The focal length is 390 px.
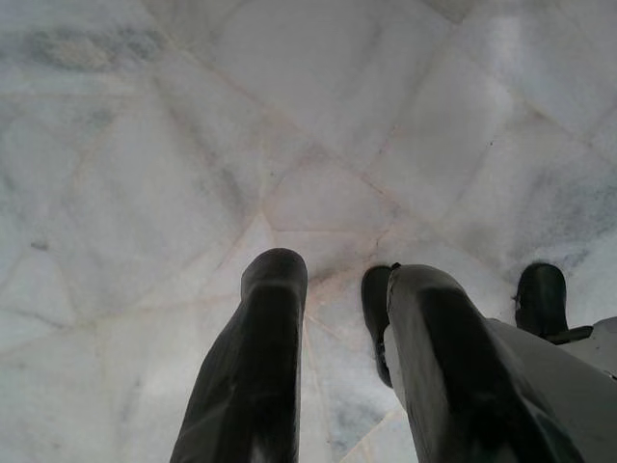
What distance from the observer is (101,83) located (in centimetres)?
65.6

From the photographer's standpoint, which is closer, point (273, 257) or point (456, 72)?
point (273, 257)

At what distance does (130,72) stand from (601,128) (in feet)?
2.518

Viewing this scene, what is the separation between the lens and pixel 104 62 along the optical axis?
0.656 meters

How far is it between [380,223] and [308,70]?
0.274m

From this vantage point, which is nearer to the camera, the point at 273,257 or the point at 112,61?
the point at 273,257

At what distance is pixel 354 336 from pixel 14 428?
0.606m

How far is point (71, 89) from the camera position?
2.166 ft

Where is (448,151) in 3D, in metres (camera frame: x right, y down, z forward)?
(0.218, -0.127, 0.620)

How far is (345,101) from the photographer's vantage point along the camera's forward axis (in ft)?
2.066

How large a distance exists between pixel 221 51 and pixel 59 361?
592 millimetres

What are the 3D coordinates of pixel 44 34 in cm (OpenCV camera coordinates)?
(-45.9, -33.9, 66.3)

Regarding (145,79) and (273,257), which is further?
(145,79)

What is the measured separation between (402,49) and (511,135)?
22.1cm

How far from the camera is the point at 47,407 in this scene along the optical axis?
66.4cm

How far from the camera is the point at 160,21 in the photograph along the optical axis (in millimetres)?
648

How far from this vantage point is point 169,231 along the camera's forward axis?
65.1 centimetres

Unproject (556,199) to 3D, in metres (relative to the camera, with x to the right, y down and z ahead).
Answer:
(0.385, -0.051, 0.609)

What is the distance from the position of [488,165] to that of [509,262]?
6.21 inches

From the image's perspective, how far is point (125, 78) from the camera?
65.3 cm

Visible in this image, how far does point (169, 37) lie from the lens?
647 mm
